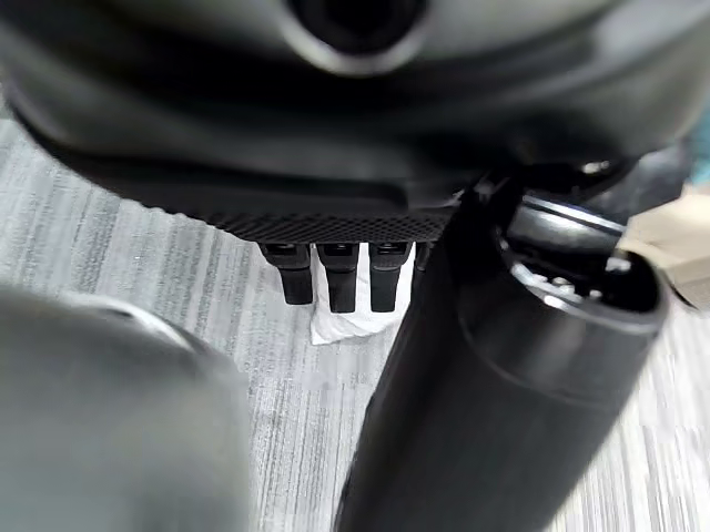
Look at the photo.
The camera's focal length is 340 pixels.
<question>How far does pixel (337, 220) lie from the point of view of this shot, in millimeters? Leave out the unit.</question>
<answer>83</answer>
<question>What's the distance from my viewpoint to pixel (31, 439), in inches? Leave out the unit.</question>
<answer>2.9</answer>
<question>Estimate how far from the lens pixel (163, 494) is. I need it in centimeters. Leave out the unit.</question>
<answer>9.1</answer>
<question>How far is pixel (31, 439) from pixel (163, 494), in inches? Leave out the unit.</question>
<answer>1.4</answer>
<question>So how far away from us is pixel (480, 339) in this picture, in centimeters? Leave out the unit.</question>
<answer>5.1</answer>
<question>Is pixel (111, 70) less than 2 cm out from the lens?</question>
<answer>Nope.</answer>
